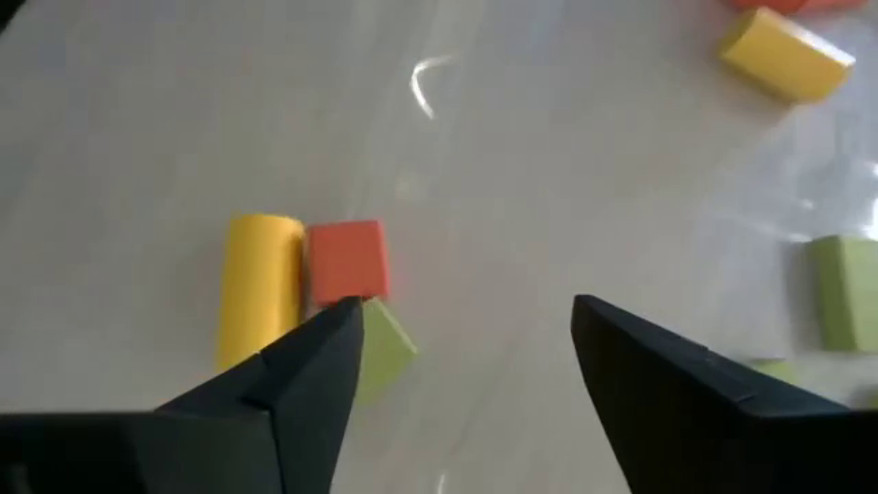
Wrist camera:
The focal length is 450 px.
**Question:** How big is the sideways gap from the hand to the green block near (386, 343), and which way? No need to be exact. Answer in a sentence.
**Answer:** I need to move sideways to line up with the green block near (386, 343), and the move is 1 inch to the left.

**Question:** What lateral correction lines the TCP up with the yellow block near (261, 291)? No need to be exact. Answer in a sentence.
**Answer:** I need to move sideways to line up with the yellow block near (261, 291), and the move is 3 inches to the left.

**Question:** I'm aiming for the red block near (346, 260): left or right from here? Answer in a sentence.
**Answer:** To center on the red block near (346, 260), the arm must translate left.

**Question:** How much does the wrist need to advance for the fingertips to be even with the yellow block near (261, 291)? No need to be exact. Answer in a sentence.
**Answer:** Looking down the gripper's axis, the fingertips are behind the yellow block near (261, 291) by 2 inches.

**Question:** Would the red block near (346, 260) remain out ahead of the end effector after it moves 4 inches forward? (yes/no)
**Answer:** No.

